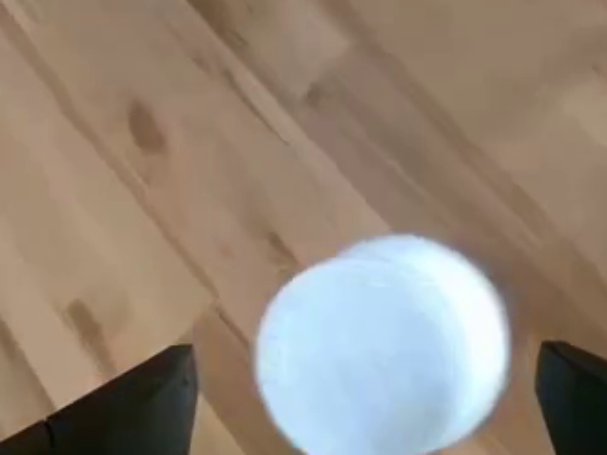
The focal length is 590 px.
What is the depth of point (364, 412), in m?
0.135
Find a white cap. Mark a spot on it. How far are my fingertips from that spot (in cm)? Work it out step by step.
Where the fingertips would meet: pixel (375, 367), depth ≈ 10.9 cm
White cap: pixel (383, 346), depth ≈ 13.3 cm
Forward = object depth - fingertip depth = 13.3 - 10.9 = 2.4 cm
Right of the fingertips ≈ 0.4 cm
Down from the fingertips ≈ -0.1 cm
Total distance = √(forward² + right² + down²) = √(2.4² + 0.4² + (-0.1)²) = 2.4 cm
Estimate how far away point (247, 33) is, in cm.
29.7
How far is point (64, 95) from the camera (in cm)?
34.5
